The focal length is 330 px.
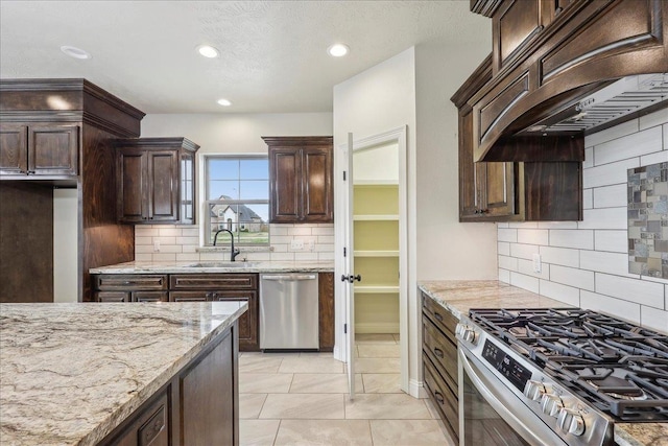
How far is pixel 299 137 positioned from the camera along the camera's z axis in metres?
3.76

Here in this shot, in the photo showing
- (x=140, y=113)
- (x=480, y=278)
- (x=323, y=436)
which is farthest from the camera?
(x=140, y=113)

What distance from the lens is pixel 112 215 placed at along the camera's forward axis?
12.5 feet

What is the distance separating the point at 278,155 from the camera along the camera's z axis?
12.5 feet

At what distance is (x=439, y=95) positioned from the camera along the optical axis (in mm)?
2686

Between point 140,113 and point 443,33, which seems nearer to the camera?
point 443,33

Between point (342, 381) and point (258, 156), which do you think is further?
point (258, 156)

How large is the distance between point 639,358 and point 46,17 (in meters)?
3.76

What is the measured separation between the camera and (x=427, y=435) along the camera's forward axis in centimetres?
218

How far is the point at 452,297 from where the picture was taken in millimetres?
2109

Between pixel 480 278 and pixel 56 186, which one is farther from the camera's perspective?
pixel 56 186

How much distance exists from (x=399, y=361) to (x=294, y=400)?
119 centimetres

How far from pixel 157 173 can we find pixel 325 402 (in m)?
3.05

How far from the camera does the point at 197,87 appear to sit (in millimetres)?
3514

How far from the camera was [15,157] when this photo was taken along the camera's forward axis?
10.9 ft

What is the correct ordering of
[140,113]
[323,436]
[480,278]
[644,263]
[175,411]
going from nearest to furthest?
[175,411], [644,263], [323,436], [480,278], [140,113]

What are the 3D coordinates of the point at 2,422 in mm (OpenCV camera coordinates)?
(-720, 433, 725)

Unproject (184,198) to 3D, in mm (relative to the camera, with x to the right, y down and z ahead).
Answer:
(-1776, -285, 3959)

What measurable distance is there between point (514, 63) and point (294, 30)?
1.76 meters

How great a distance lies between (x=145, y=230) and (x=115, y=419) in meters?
3.96

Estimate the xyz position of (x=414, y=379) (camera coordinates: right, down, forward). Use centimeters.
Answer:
(64, 125, 266)

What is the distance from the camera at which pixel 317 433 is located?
221 cm

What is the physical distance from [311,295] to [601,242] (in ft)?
8.37
